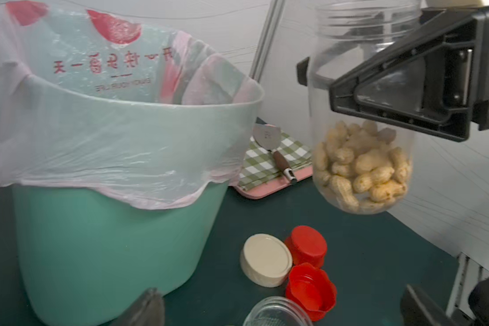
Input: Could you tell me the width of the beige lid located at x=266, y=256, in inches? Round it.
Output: About 3 in
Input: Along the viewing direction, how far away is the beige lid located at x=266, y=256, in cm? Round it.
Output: About 45 cm
